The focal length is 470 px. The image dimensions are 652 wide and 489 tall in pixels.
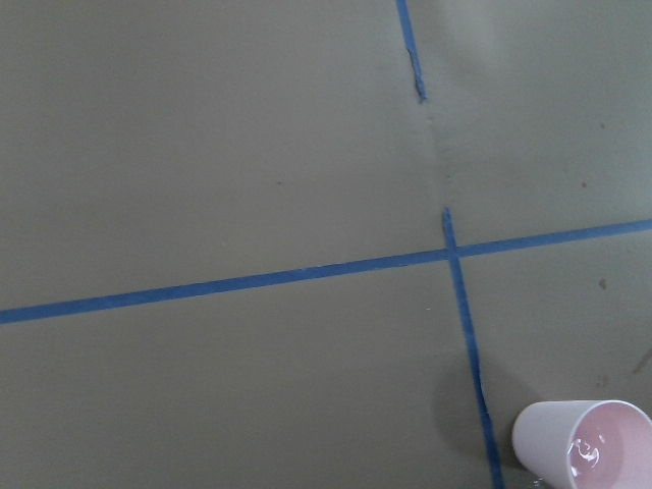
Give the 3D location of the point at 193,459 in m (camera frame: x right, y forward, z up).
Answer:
(-0.097, 0.344, -0.155)

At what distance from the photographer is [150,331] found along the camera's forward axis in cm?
35.8

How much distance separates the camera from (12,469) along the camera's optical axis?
322mm

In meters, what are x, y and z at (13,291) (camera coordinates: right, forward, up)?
(-0.229, 0.345, -0.033)

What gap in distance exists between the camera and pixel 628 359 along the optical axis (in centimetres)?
42.8

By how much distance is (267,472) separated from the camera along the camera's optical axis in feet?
1.16

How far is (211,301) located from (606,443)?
328 mm

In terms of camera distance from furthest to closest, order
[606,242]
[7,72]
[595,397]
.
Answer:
1. [606,242]
2. [595,397]
3. [7,72]

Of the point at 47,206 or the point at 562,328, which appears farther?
the point at 562,328

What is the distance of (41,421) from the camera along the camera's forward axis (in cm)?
33.1

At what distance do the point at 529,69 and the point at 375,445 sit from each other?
38.8 centimetres

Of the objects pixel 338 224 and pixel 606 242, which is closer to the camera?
pixel 338 224

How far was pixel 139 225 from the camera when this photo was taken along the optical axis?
0.37 metres

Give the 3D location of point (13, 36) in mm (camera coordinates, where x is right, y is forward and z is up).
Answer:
(-256, 385, 173)

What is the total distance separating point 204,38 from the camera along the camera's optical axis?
16.42 inches

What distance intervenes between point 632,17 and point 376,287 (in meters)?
0.43

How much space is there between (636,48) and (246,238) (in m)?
0.47

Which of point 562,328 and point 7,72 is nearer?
point 7,72

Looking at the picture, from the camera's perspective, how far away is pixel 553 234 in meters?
0.44

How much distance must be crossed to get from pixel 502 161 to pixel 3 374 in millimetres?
445

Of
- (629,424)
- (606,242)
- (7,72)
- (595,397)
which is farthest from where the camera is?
(606,242)

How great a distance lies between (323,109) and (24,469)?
0.36m

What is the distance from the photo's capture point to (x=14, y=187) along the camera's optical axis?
36.1 cm
